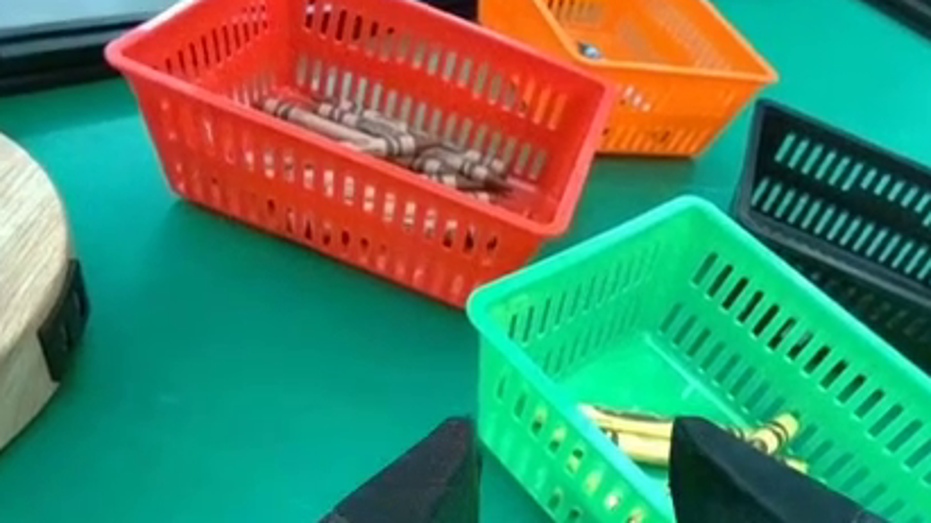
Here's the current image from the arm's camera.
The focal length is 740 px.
Query: Is the gripper's aim off the green tray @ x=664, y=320 by no more than 5 centimetres?
Result: No
Query: How far forward of the tool tip is the green tray, along the tool axis?
Result: Roughly 16.9 centimetres
